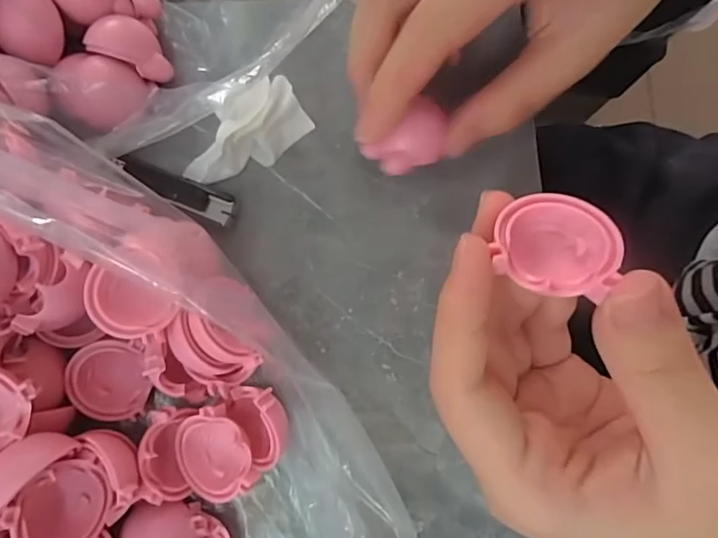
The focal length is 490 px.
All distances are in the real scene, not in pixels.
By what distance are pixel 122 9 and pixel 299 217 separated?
10.8cm

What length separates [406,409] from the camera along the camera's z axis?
19.2 centimetres

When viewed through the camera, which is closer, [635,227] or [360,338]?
[360,338]

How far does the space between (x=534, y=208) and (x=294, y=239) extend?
97 mm

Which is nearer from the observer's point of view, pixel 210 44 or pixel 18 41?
pixel 18 41

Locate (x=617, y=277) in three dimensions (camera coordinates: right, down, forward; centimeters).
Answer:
(6.1, 0.2, 12.2)

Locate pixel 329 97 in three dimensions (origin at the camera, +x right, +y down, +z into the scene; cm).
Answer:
(-1.3, -7.3, 20.9)

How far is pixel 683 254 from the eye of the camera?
0.346 metres

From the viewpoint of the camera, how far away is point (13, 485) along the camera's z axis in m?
0.130

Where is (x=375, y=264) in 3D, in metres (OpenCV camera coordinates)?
(0.006, -0.002, 0.201)

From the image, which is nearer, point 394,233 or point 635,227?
point 394,233

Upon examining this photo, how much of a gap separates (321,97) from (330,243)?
64 millimetres

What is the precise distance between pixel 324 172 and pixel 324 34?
6.4cm

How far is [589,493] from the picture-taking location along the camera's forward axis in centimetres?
13.4

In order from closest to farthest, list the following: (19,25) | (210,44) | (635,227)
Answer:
1. (19,25)
2. (210,44)
3. (635,227)

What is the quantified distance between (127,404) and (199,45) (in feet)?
0.497

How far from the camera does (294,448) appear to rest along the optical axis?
0.596 feet

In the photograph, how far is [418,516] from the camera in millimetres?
186

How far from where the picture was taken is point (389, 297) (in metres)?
0.199

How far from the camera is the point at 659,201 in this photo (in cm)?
35.3

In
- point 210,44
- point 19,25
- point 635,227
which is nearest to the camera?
point 19,25

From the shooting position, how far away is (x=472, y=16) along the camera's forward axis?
6.04 inches

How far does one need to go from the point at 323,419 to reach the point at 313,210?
83 mm
